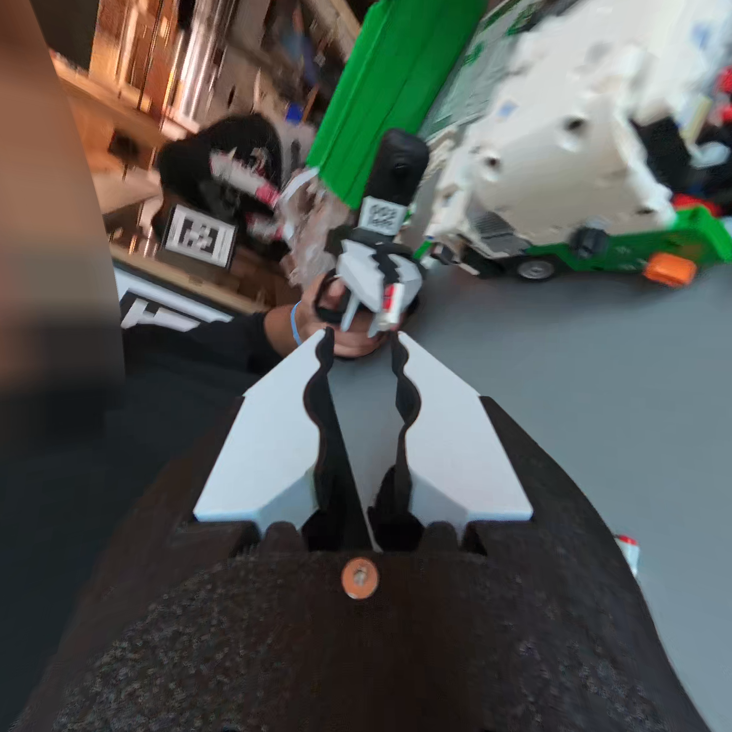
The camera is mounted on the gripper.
From the lens, the white-and-green truck at pixel (554, 178) is about 11.1 cm away.
From the lens, the point at (106, 100) is about 276.2 cm away.
From the lens, the point at (688, 394) is about 12.4 cm away.
From the lens, the point at (381, 159) is about 25.2 cm away.
From the lens, the point at (660, 560) is about 11.6 cm away.
From the lens, the point at (689, 68) is about 8.1 cm away.
From the lens, the point at (727, 101) is about 11.5 cm away.
Relative to the camera, the point at (606, 407) sits at a depth of 14.6 cm.
